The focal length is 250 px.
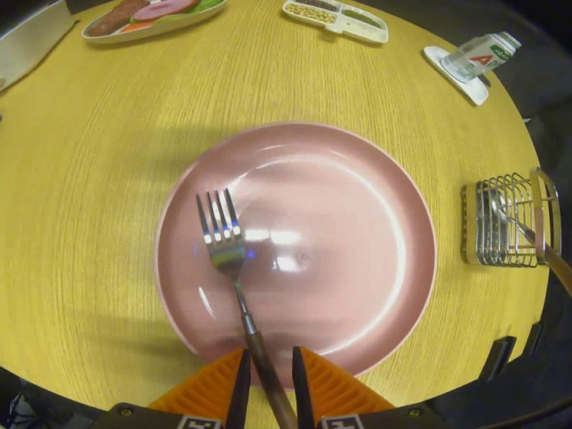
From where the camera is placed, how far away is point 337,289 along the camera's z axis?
0.181 meters

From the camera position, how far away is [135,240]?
0.164 metres

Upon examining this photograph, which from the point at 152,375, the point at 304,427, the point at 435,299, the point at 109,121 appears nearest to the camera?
the point at 304,427

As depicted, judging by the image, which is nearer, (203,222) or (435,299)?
(203,222)

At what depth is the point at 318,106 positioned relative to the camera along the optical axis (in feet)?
0.711

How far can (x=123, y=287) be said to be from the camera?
0.155 metres

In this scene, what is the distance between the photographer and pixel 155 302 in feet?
0.520

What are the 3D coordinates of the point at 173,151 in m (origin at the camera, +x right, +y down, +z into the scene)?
(-0.087, -0.059, 0.182)

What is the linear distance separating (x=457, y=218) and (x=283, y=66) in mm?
259

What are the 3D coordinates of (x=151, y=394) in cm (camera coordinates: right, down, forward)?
(-11.4, 16.9, 13.6)

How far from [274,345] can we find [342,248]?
0.096 meters

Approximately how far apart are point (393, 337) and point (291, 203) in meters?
0.149

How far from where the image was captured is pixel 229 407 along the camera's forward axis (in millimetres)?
70

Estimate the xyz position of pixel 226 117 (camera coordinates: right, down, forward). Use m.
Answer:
(-0.049, -0.095, 0.195)

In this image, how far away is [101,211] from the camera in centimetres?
16.2

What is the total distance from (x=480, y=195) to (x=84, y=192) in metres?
0.386

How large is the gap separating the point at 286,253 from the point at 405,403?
0.247 metres

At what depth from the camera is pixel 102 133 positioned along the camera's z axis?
0.172 m

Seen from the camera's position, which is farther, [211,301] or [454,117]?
[454,117]

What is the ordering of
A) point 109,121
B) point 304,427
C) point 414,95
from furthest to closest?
point 414,95
point 109,121
point 304,427

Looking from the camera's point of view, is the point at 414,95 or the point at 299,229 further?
the point at 414,95

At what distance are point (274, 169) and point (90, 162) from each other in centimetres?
16.0

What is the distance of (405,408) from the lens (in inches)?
2.26
